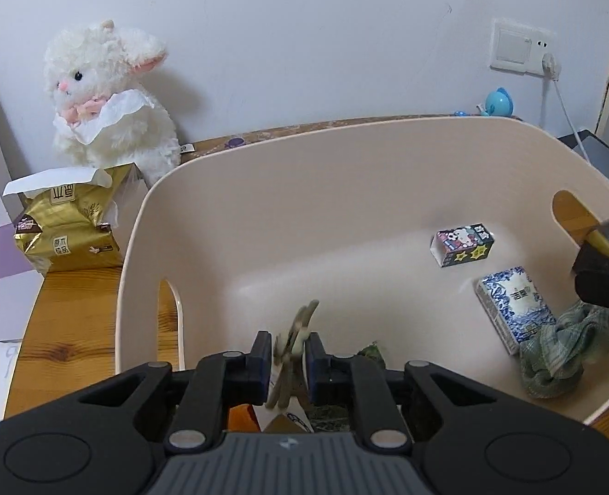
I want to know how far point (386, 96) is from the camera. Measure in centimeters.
47.3 cm
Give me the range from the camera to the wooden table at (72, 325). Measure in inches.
9.9 in
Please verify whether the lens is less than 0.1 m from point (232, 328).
No
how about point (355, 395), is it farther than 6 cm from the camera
Yes
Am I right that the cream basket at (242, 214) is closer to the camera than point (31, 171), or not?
Yes
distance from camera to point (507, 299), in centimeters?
21.7 cm
